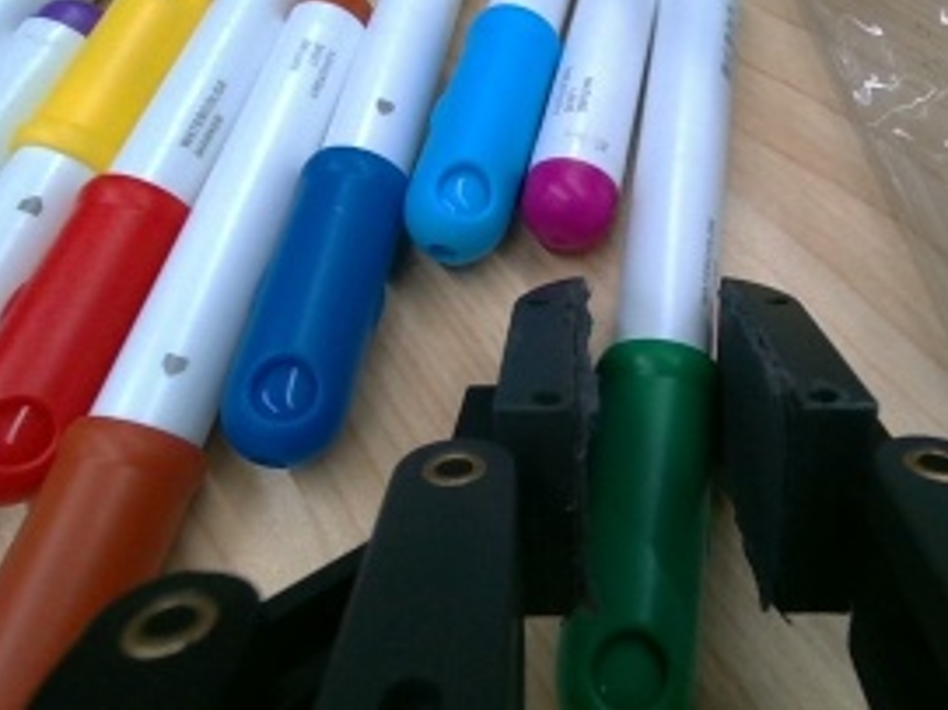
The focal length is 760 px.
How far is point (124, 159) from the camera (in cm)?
11.7
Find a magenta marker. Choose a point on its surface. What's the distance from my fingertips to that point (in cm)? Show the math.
Where the fingertips would meet: pixel (649, 349), depth ~ 11.2 cm
Magenta marker: pixel (578, 162), depth ~ 11.7 cm
Forward = object depth - fingertip depth = 11.7 - 11.2 = 0.5 cm
Right of the fingertips ~ -1.0 cm
Down from the fingertips ~ -2.8 cm
Straight-line distance = sqrt(forward**2 + right**2 + down**2) = sqrt(0.5**2 + (-1.0)**2 + (-2.8)**2) = 3.0 cm
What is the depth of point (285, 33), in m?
0.133
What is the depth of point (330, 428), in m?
0.099
